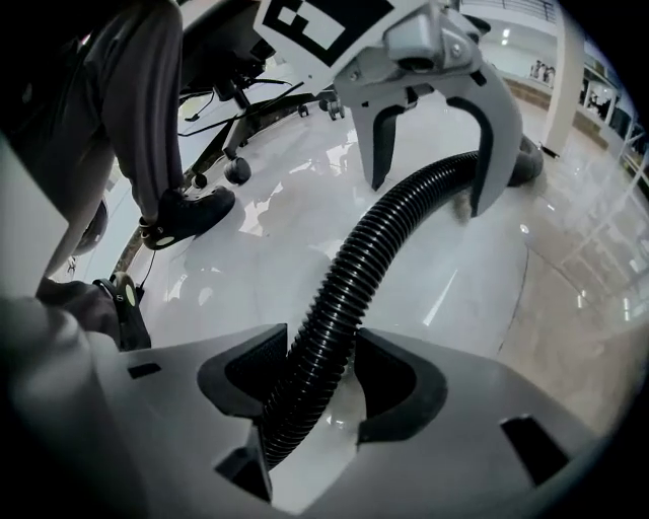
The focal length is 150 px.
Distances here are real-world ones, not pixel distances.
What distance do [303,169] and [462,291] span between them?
31.7cm

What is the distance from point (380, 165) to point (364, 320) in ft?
0.482

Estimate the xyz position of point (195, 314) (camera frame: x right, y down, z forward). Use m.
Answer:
(-0.189, 0.088, 0.180)

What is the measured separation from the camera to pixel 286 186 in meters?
0.271

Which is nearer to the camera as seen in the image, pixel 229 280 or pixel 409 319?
pixel 409 319

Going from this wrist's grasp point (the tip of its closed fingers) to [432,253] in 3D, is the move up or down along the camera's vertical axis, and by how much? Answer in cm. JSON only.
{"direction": "up", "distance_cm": 5.4}

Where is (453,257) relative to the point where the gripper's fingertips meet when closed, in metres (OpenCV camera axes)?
(0.127, -0.051, 0.008)

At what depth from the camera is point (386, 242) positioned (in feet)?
0.361

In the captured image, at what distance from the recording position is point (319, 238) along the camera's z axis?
17.7cm

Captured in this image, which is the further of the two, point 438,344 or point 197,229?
point 197,229

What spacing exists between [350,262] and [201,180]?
80.4 cm

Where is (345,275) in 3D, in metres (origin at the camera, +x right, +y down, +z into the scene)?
(0.016, 0.014, 0.105)

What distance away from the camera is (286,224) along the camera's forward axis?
0.210 metres

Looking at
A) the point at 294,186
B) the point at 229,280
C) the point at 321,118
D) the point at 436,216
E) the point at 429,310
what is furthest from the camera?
the point at 321,118

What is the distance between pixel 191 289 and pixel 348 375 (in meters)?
0.272

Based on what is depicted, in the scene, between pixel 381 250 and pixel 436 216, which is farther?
pixel 436 216

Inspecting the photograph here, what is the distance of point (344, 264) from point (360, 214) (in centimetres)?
9.4

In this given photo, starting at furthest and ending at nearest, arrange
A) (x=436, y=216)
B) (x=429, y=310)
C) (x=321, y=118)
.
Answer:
(x=321, y=118) → (x=436, y=216) → (x=429, y=310)

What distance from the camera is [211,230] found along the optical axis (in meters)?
0.289

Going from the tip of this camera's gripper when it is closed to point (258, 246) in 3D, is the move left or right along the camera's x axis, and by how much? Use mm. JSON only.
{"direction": "left", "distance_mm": 84}

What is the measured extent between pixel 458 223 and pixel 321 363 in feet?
0.598

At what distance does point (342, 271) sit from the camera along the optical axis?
105 millimetres

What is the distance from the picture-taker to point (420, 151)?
21.2 centimetres

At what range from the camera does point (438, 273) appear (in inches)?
4.49

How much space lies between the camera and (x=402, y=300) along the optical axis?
0.114m

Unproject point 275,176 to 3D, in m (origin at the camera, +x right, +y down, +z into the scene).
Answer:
(-0.106, -0.175, 0.313)

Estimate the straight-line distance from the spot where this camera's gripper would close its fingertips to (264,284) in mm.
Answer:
88
